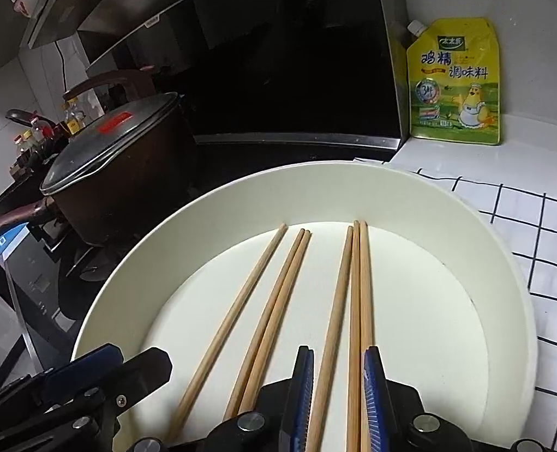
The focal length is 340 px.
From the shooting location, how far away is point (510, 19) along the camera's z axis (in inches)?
11.27

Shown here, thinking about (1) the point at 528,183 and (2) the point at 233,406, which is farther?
(1) the point at 528,183

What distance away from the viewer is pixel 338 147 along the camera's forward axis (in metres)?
0.482

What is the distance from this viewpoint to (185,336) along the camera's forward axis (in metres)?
0.253

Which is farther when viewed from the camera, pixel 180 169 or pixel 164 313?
pixel 180 169

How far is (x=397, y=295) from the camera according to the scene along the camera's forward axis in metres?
0.219

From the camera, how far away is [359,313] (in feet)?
0.698

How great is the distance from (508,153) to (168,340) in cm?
44.5

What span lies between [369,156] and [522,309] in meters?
0.345

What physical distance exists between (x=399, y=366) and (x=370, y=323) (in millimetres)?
35

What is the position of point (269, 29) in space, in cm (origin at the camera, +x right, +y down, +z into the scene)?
(-2.5, -29.1, 43.5)

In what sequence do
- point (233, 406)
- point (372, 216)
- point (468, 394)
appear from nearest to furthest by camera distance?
1. point (468, 394)
2. point (233, 406)
3. point (372, 216)

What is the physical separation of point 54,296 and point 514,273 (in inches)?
22.95

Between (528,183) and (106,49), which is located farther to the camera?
(106,49)

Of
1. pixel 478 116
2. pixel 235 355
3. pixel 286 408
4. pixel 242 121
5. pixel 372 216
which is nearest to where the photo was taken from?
pixel 286 408

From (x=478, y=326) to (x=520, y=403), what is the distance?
3.67 inches

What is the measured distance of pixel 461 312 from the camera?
190mm

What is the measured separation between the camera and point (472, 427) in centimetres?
13.2

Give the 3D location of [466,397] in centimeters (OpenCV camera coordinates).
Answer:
(10.4, 9.4, 14.8)

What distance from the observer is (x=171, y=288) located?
11.66 inches

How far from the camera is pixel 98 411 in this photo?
102 millimetres

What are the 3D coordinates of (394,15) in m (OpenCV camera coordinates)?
(0.128, -0.274, 0.345)

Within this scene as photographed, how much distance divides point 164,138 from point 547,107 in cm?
46.6
